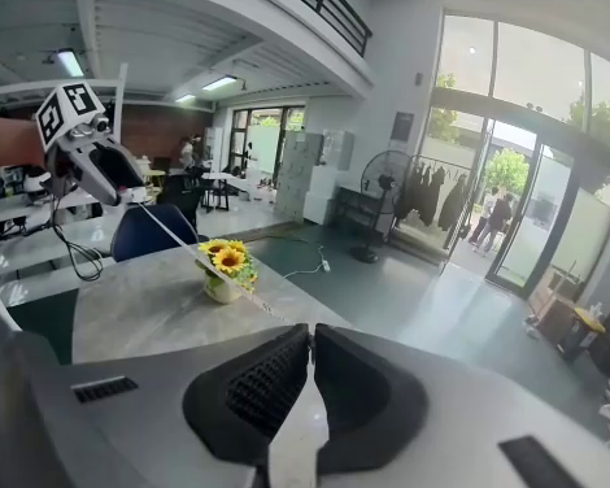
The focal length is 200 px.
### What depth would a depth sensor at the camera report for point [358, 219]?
About 3.34 m.

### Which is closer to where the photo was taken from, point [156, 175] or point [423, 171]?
The nearer one is point [423, 171].

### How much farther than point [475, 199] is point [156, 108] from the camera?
Point [156, 108] is farther by 1.65 m.

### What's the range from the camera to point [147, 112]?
About 3.83 m from the camera.

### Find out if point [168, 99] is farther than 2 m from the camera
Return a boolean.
true

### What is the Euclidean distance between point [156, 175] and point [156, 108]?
Estimated: 2.40 m.

